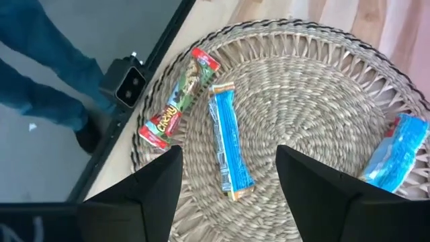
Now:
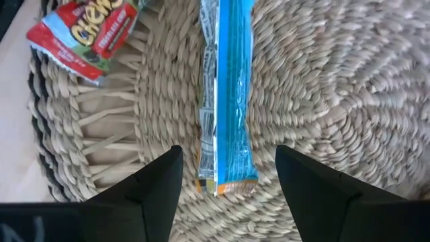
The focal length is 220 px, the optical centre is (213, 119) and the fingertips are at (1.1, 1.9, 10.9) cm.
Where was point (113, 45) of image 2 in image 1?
[173, 130]
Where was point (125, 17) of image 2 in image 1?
[178, 117]
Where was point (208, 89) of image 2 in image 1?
[219, 141]
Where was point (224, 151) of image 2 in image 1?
[233, 170]
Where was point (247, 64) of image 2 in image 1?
[235, 128]
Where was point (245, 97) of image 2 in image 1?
[239, 144]
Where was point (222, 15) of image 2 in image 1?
[219, 108]
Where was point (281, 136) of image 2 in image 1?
[263, 161]
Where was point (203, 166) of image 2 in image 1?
[223, 182]
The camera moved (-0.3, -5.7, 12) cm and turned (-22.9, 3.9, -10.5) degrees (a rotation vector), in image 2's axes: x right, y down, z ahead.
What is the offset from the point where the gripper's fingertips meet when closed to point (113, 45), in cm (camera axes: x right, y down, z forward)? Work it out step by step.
Same point in image 1: (173, 130)
Lens distortion: small
Corrected for the turn = (173, 130) rotated by (22.9, -3.9, 10.5) degrees = (161, 29)
Shift in x = 161 - 113 = 48 px
Pixels from centre = 161 - 213 = -52 px
Depth = (focal length × move right - pixels from centre × move ahead) / shift = (220 × (-0.3) - (-52) × 12) / 48 = (-66 - (-624)) / 48 = 558 / 48 = 11.6 cm
Right of the camera = (x - centre x) × depth / focal length = (113 - 213) × 11.6 / 220 = -5.3 cm
Down from the camera = (y - centre y) × depth / focal length = (45 - 119) × 11.6 / 220 = -3.9 cm
Offset = (right, down, depth) - fingertips = (-5.3, -3.9, 11.6) - (1.1, 1.9, 10.9) = (-6.4, -5.8, 0.7) cm
Is that point where the fingertips would close? no
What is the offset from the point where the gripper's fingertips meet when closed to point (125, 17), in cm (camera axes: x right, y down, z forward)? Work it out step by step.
Same point in image 1: (178, 117)
Lens distortion: small
Corrected for the turn = (178, 117) rotated by (22.9, -3.9, 10.5) degrees = (168, 15)
Shift in x = 168 - 125 = 43 px
Pixels from centre = 168 - 213 = -45 px
Depth = (focal length × move right - pixels from centre × move ahead) / shift = (220 × (-0.3) - (-45) × 12) / 43 = (-66 - (-540)) / 43 = 474 / 43 = 11.0 cm
Right of the camera = (x - centre x) × depth / focal length = (125 - 213) × 11.0 / 220 = -4.4 cm
Down from the camera = (y - centre y) × depth / focal length = (17 - 119) × 11.0 / 220 = -5.1 cm
Offset = (right, down, depth) - fingertips = (-4.4, -5.1, 11.0) - (1.1, 1.9, 10.9) = (-5.5, -7.0, 0.1) cm
Is that point where the fingertips would close? no
